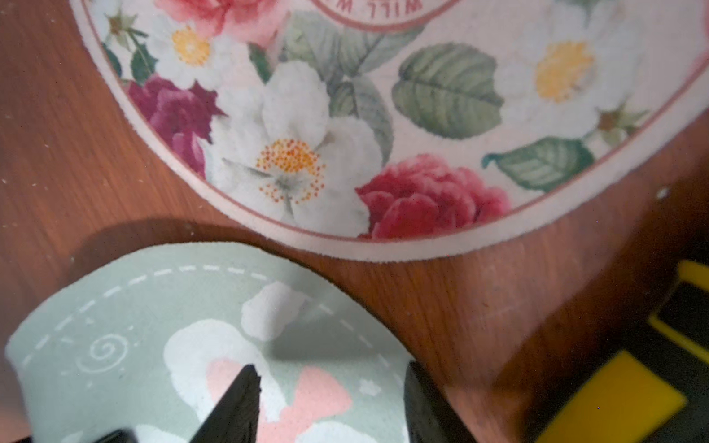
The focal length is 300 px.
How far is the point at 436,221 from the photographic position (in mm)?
86

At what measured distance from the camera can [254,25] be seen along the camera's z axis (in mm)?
77

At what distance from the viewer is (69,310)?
0.360ft

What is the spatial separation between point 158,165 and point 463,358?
0.112 meters

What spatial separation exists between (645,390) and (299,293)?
0.087 m

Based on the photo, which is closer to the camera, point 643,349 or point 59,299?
point 643,349

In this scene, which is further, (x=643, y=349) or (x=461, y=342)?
(x=461, y=342)

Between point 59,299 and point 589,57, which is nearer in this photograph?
point 589,57

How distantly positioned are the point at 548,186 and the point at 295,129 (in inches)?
2.68

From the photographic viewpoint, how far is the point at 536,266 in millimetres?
87

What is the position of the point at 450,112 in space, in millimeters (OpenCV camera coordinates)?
(24, -26, 78)

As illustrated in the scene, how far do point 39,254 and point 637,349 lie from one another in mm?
190

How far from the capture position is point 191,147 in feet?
0.290

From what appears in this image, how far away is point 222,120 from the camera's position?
0.085 metres

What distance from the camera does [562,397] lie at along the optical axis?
0.291 ft

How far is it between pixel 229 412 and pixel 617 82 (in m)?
0.116

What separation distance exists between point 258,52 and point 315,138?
0.026 m

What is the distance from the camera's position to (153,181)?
0.094m

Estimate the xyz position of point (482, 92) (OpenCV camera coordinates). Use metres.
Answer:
(0.031, -0.030, 0.076)

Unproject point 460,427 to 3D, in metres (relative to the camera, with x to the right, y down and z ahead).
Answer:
(0.024, 0.044, 0.071)

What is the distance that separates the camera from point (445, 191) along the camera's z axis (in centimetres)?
8.3
